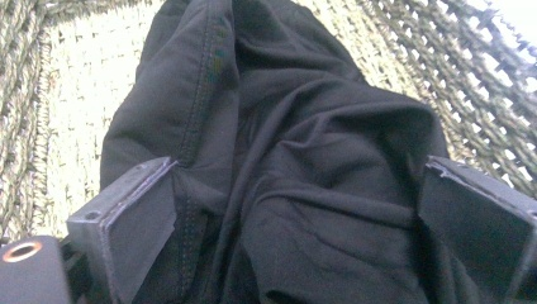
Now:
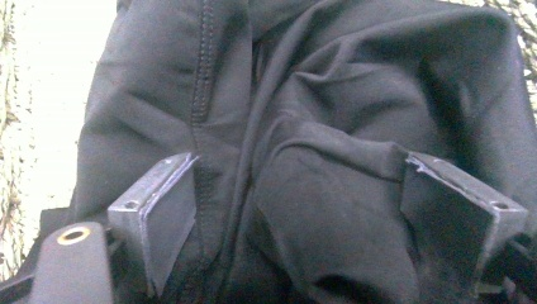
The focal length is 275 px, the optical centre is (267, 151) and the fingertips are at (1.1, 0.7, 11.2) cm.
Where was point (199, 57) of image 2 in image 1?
[190, 114]
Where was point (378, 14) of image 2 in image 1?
[345, 97]
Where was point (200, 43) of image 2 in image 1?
[193, 104]
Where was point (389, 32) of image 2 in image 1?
[354, 112]
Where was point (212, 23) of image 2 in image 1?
[205, 90]
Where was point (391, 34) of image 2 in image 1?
[356, 114]
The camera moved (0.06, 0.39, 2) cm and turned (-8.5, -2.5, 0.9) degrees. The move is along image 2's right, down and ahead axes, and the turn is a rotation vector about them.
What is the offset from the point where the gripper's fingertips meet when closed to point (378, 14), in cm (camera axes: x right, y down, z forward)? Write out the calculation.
Match in image 1: (345, 97)
Lens distortion: small, but the shift is too small to rely on once the turn is undone
Depth ≈ 11.7 cm
Right of the camera = (x - centre x) · depth / focal length = (378 - 267) · 11.7 / 275 = 4.7 cm
Down from the camera = (y - centre y) · depth / focal length = (14 - 151) · 11.7 / 275 = -5.8 cm
Offset = (right, down, depth) - fingertips = (4.7, -5.8, 11.7) - (1.1, 0.7, 11.2) = (3.6, -6.5, 0.5) cm
Between the fingers? no
